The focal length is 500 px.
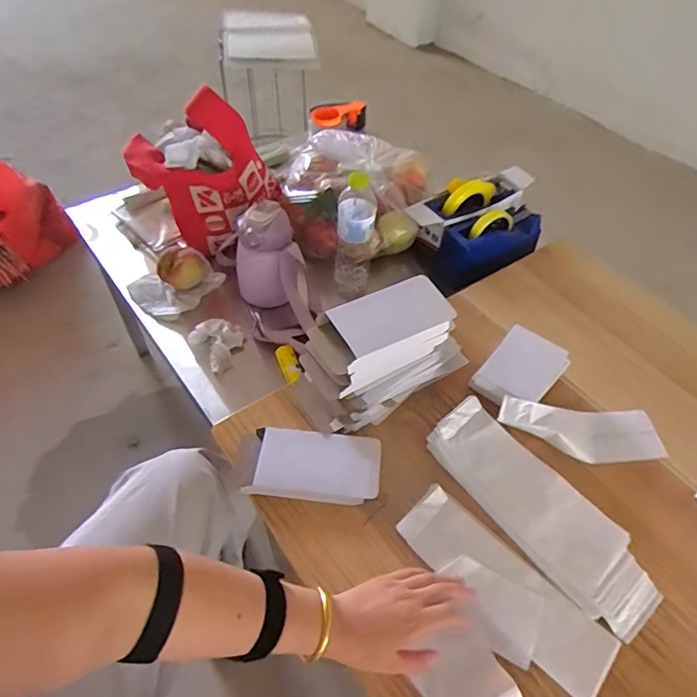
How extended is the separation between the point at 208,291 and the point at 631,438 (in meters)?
0.784

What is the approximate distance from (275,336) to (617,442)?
56.1cm

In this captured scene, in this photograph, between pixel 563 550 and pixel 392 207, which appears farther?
pixel 392 207

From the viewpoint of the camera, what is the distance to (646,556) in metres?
0.606

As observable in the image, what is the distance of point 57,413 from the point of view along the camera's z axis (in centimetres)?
142.7

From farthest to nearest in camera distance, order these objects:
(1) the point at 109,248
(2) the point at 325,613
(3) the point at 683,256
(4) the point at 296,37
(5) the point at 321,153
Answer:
(4) the point at 296,37 → (1) the point at 109,248 → (3) the point at 683,256 → (5) the point at 321,153 → (2) the point at 325,613

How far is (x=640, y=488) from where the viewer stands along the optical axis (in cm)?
66.4

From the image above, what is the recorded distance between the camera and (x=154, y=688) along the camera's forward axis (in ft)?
1.886

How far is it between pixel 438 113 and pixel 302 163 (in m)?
1.286

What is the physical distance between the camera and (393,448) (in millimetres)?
675

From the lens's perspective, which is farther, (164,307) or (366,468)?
(164,307)

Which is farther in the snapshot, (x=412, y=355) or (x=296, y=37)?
(x=296, y=37)

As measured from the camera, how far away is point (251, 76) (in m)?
2.209

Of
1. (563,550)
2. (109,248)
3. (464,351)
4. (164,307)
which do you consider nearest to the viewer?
(563,550)

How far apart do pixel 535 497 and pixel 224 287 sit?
2.279 ft

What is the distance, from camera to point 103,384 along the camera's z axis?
152.3cm

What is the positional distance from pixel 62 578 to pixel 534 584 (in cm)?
49.3

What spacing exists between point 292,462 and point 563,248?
64.6 centimetres

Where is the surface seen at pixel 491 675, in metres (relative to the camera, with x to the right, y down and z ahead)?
(0.147, 0.336, 0.514)

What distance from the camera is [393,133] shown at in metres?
2.000

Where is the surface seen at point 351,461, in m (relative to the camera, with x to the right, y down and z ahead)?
(0.004, 0.145, 0.641)

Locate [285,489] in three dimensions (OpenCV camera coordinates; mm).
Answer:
(-79, 178, 631)

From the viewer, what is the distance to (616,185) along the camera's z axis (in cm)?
155.7
